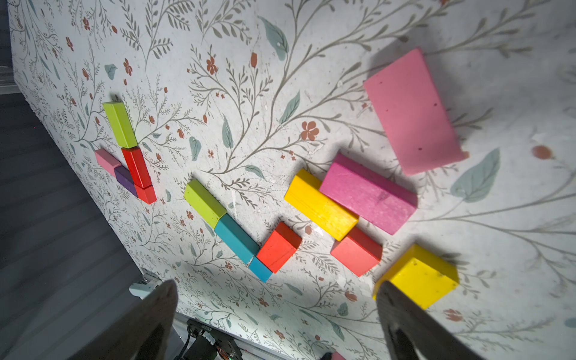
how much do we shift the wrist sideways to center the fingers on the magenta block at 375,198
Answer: 0.066 m to the right
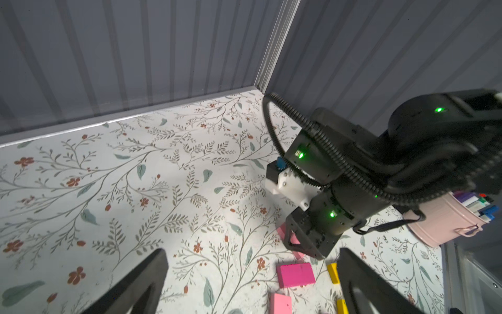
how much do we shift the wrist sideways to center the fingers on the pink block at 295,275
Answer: 0.072 m to the right
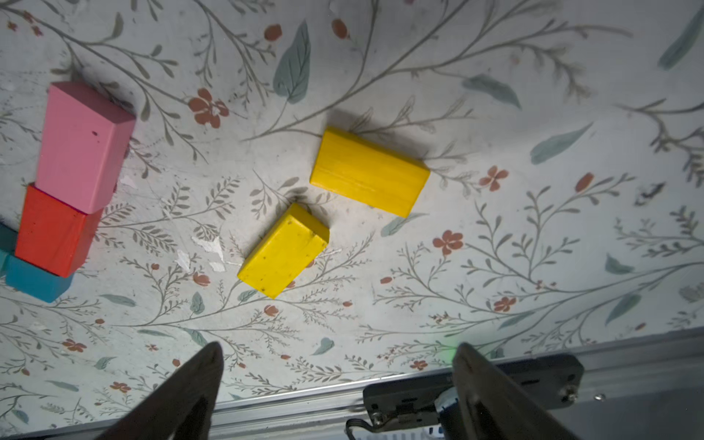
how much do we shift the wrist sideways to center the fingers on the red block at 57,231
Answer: 0.172 m to the left
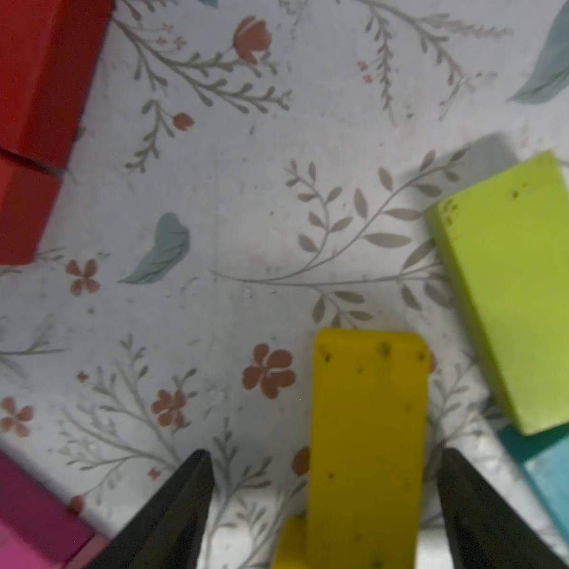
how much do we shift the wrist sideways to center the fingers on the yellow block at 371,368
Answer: 0.012 m to the right
